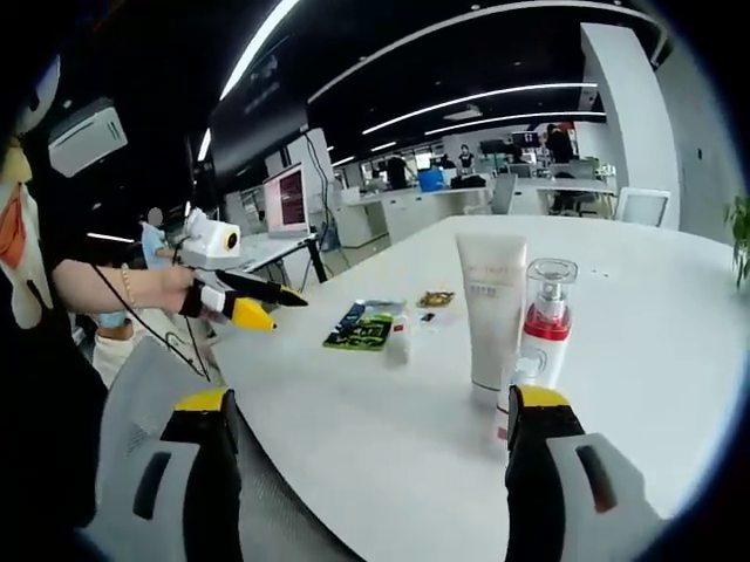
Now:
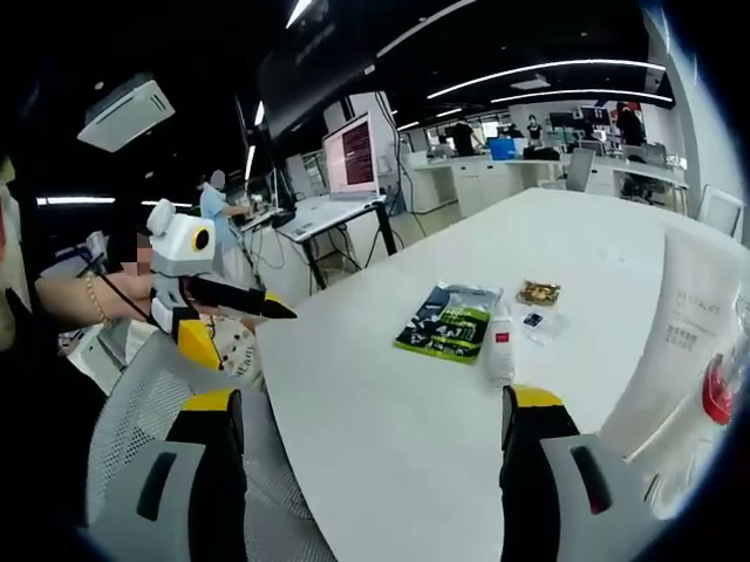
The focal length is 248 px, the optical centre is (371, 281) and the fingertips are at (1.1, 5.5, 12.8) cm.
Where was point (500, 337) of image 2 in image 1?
[395, 328]
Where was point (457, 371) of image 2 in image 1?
[368, 358]
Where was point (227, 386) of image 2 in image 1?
[217, 388]
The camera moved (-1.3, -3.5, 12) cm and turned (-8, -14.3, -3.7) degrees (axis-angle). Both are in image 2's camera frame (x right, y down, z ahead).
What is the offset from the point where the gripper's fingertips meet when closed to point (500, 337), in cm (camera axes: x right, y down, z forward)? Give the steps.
Same point in image 1: (395, 328)
Lens distortion: too large to triangulate
Estimated depth ≈ 23.9 cm
Right of the camera ≈ 14.0 cm
Down from the camera ≈ 6.0 cm
From the fingertips = (right, down, depth) - fingertips = (14.0, 6.0, 23.9) - (1.1, 5.5, 12.8) = (12.9, 0.5, 11.1) cm
Between the fingers? no
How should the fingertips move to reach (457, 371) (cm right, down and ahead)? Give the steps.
Same point in image 1: (368, 358)
Lens distortion: too large to triangulate
Estimated depth ≈ 25.4 cm
Right of the camera ≈ 9.7 cm
Down from the camera ≈ 10.1 cm
From the fingertips = (right, down, depth) - fingertips = (9.7, 10.1, 25.4) - (1.1, 5.5, 12.8) = (8.6, 4.6, 12.6) cm
Between the fingers? no
